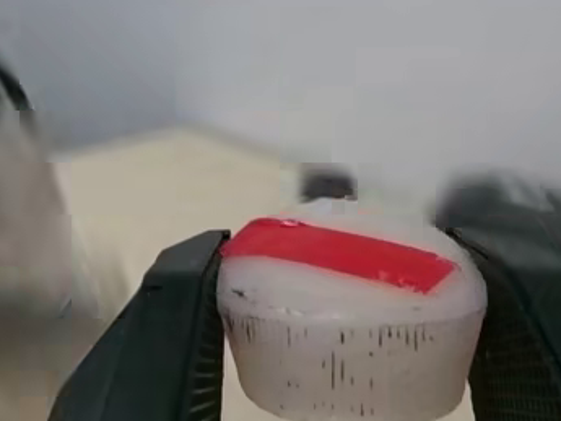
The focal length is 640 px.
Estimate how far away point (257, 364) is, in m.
0.080
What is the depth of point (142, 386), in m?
0.064
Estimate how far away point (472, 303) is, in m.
0.076
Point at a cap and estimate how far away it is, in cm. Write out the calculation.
Position in the image: (352, 319)
Opposite edges: (218, 282), (473, 349)
Span in the image = sqrt((473 - 218)^2 + (349 - 282)^2) = 264 px
Actual span: about 3.2 cm
Depth = focal length * actual span / span in the image = 640 * 3.2 / 264 = 7.8 cm
